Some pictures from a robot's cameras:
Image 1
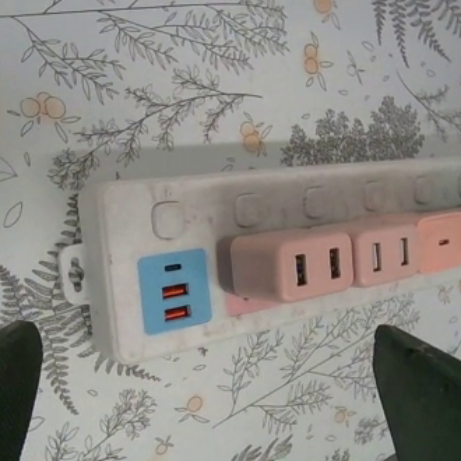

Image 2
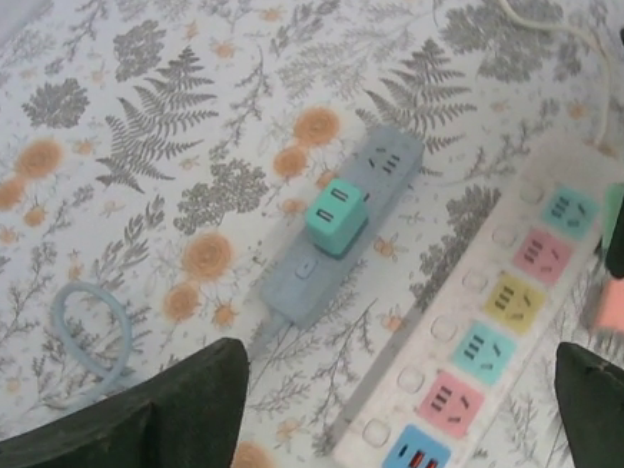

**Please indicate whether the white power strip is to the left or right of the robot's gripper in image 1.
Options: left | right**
left

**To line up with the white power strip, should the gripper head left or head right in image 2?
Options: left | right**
right

